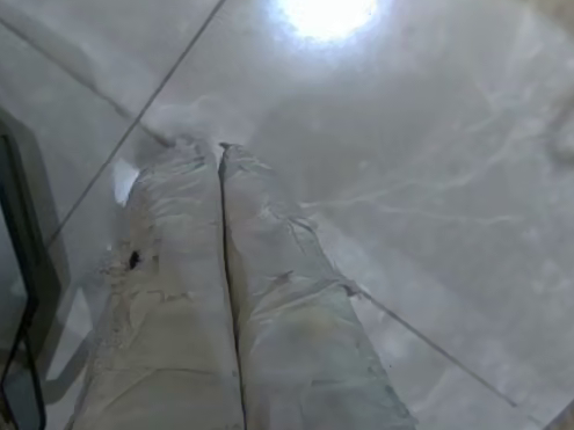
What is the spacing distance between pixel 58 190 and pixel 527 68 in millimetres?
522

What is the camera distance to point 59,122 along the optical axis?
82.6 cm

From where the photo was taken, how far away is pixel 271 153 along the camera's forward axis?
850 mm

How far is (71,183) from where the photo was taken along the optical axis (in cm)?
84.2

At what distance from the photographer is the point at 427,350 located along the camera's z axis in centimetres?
89.1

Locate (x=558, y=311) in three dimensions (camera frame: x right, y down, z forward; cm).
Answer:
(28.8, 10.5, 88.1)

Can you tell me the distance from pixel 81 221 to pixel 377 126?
0.348 m

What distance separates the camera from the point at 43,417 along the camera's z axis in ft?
2.190

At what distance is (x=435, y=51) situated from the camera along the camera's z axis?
0.823m

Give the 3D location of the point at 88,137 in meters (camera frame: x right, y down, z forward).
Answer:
(-0.226, -0.088, 0.831)

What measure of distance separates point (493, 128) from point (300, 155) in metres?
0.201

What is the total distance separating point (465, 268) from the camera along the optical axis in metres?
0.871

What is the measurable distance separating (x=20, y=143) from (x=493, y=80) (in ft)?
1.707

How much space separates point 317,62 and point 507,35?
19.3 cm

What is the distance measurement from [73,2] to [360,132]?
0.344 metres

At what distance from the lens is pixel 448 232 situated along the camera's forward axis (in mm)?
862

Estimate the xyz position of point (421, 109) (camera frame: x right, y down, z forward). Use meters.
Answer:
(0.137, -0.112, 0.834)

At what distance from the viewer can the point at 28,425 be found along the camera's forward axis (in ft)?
2.190
